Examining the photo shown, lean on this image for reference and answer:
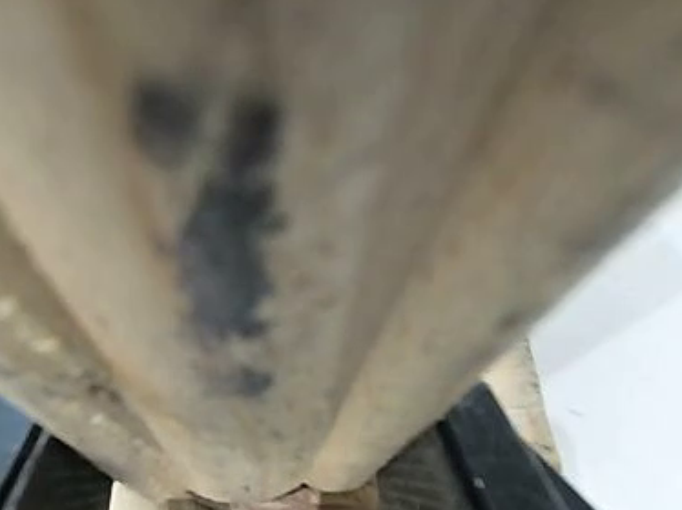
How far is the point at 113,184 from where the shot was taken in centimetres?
3.3

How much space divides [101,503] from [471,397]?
53 mm

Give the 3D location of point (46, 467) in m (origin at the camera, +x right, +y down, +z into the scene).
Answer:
(-0.034, 0.025, 0.058)

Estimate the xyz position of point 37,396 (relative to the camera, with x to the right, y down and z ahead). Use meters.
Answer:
(-0.031, 0.014, 0.051)

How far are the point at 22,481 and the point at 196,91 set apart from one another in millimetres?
50

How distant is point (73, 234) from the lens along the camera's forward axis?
0.036 m

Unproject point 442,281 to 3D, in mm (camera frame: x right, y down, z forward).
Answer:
(8, 2, 45)

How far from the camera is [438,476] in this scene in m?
0.064

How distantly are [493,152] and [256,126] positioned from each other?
0.051ft

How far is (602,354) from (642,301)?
19 millimetres

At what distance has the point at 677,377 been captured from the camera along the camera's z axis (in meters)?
0.131

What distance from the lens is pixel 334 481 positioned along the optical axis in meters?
0.076

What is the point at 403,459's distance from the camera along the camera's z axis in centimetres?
7.1

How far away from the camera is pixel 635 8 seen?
3.3 cm

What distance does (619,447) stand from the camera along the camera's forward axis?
121mm

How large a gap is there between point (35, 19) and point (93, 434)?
47 mm

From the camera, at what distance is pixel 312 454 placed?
66 mm
